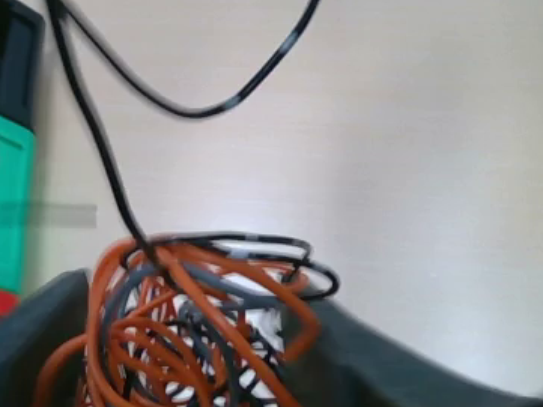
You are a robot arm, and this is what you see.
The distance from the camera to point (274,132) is 16.4 inches.
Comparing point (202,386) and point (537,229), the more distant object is point (537,229).
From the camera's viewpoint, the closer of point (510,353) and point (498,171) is point (510,353).
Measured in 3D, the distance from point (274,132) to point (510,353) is 8.0 inches.
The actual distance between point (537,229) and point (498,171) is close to 1.8 inches.
